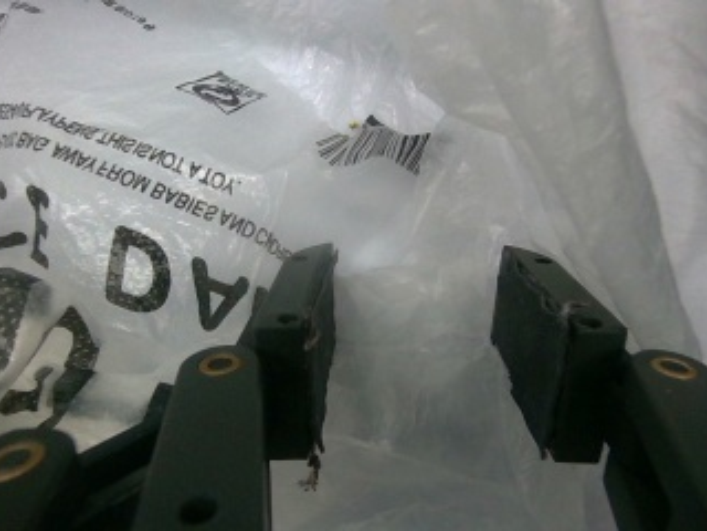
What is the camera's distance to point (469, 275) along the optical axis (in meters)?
0.11

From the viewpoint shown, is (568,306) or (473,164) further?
(473,164)

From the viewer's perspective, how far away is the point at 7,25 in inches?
6.18

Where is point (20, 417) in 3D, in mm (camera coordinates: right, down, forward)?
(-76, 34, 111)

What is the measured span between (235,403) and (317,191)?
6.1cm

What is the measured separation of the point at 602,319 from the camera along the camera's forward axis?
0.07 meters

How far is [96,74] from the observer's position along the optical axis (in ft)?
0.44

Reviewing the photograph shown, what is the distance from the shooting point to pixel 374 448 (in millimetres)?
97

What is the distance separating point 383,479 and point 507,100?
0.10m

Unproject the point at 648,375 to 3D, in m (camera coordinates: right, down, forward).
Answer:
(0.041, 0.015, 0.065)

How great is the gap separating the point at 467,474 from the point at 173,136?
9.8cm

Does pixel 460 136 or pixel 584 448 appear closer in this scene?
pixel 584 448

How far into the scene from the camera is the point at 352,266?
0.11 metres

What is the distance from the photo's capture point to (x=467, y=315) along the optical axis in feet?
0.34

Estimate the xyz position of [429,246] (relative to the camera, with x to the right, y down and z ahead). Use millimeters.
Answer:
(18, -4, 113)

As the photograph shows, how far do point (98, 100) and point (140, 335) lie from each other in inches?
2.31

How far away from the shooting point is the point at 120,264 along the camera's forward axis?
0.347 ft

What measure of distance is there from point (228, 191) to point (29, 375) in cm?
7.1

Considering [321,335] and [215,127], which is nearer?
[321,335]

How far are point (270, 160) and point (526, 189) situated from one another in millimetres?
65

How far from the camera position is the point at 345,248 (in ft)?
0.36
